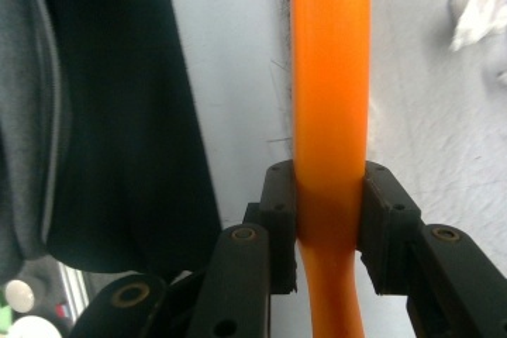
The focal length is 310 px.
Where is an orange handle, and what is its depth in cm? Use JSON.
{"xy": [330, 21], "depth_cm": 8.2}
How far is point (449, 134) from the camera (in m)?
0.147
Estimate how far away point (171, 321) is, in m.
0.061
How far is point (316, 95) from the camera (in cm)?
8.7
